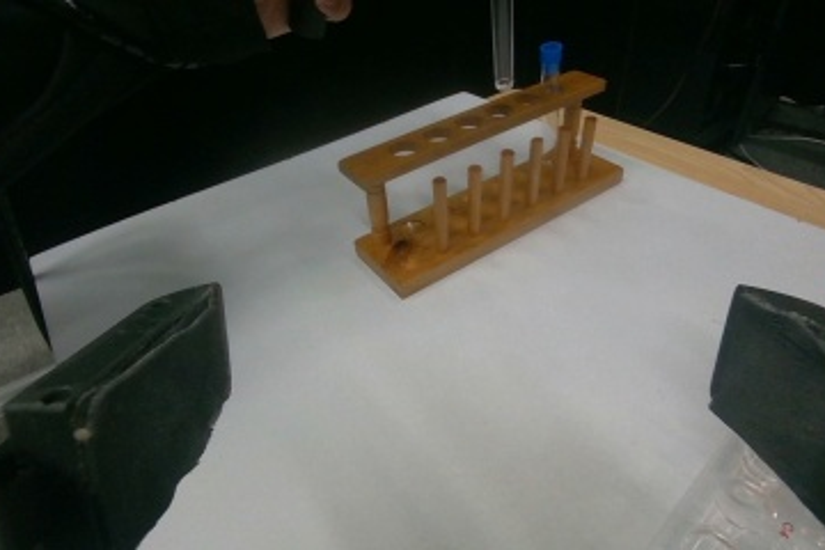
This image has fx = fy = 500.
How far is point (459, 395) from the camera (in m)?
0.29
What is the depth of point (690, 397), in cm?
27.7
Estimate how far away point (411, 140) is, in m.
0.36
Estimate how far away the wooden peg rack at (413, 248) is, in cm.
40.5
